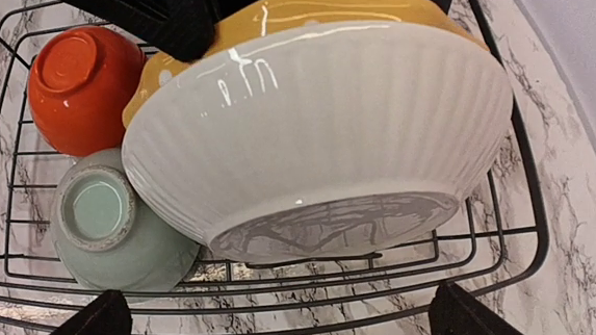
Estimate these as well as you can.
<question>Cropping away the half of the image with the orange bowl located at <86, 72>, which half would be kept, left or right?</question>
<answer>Right.</answer>
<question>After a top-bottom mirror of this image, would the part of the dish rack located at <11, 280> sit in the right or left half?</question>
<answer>Left.</answer>
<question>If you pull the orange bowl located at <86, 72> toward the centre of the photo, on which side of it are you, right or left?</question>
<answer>Right.</answer>
